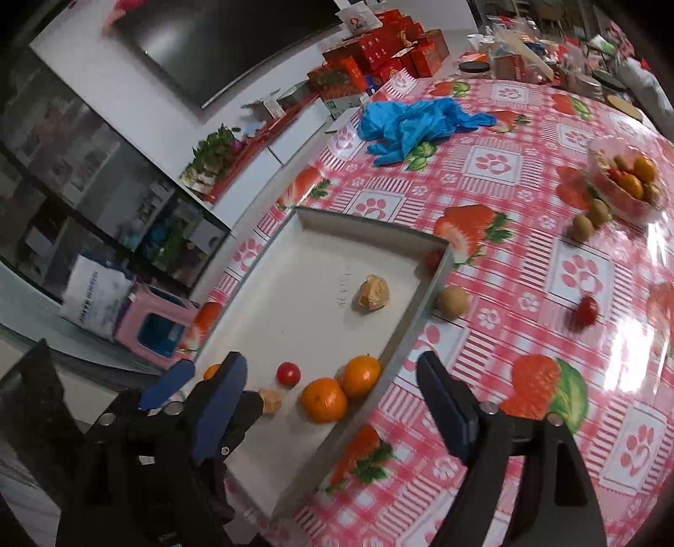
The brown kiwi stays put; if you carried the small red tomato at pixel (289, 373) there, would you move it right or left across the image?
right
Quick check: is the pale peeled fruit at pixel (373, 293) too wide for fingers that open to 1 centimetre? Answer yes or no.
Yes
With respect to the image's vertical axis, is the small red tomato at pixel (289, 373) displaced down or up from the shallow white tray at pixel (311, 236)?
down
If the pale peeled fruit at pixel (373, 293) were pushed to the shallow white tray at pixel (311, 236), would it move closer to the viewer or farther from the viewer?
farther
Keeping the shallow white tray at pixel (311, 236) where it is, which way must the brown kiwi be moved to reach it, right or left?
left
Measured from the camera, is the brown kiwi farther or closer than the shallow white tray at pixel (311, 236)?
closer
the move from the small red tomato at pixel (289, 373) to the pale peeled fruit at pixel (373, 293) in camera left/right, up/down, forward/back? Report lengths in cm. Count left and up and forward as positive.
[-7.6, +7.5, -0.8]
